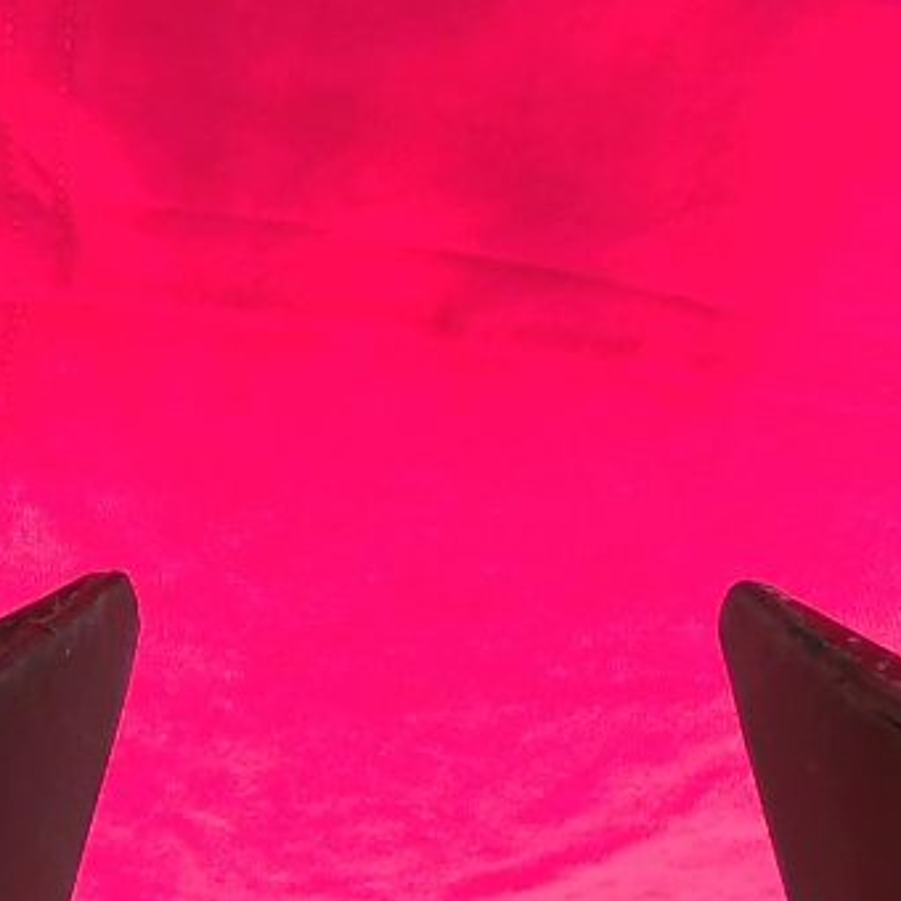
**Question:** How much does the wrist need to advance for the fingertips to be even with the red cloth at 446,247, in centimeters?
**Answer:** 4.4 centimetres

